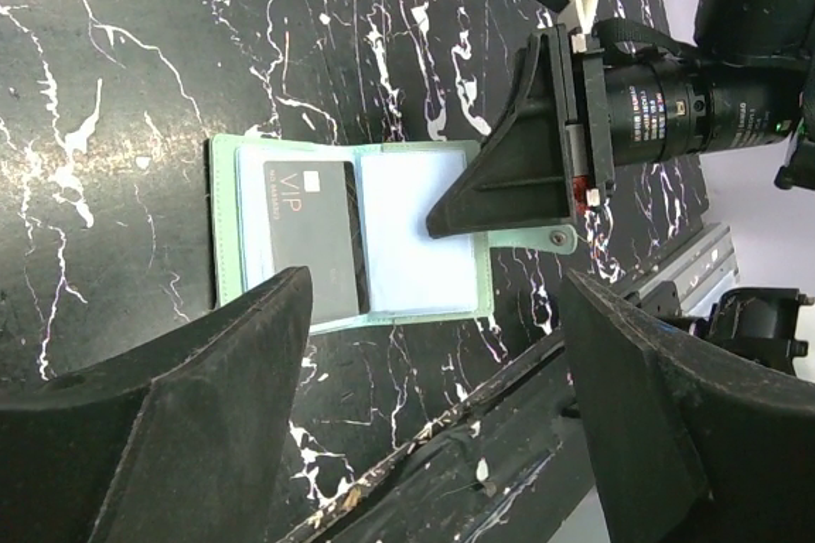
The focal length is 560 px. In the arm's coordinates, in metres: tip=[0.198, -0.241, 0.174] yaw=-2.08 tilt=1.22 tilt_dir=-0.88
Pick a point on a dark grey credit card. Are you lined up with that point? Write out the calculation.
Dark grey credit card: at (311, 194)
Going straight down, the gripper lands at: (199, 300)
Offset right in the picture: about 0.047 m
Offset up in the picture: about 0.057 m
Picture right, in the arm's axes = (cos(yaw), sin(yaw)) = (cos(-2.08), sin(-2.08)) = (-0.487, -0.873)
Picture up, in the arm's axes = (-sin(yaw), cos(yaw)) = (0.873, -0.487)
Move = offset right * picture right + offset up * picture up = 0.047 * (-0.487, -0.873) + 0.057 * (0.873, -0.487) = (0.027, -0.069) m
Target = tip + move = (0.198, -0.241) + (0.027, -0.069) = (0.225, -0.310) m
Distance to move = sqrt(0.027^2 + (-0.069)^2) = 0.074 m
Lined up (within 0.02 m)? 0.074 >= 0.02, so no
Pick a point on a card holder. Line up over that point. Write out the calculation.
Card holder: at (399, 176)
Going straight down, the gripper lands at: (199, 300)
Offset right in the picture: about 0.094 m
Offset up in the picture: about 0.073 m
Picture right, in the arm's axes = (cos(yaw), sin(yaw)) = (cos(-2.08), sin(-2.08)) = (-0.487, -0.873)
Picture up, in the arm's axes = (-sin(yaw), cos(yaw)) = (0.873, -0.487)
Move = offset right * picture right + offset up * picture up = 0.094 * (-0.487, -0.873) + 0.073 * (0.873, -0.487) = (0.018, -0.118) m
Target = tip + move = (0.198, -0.241) + (0.018, -0.118) = (0.216, -0.359) m
Distance to move = sqrt(0.018^2 + (-0.118)^2) = 0.119 m
Already lined up (within 0.02 m)? 0.119 >= 0.02, so no
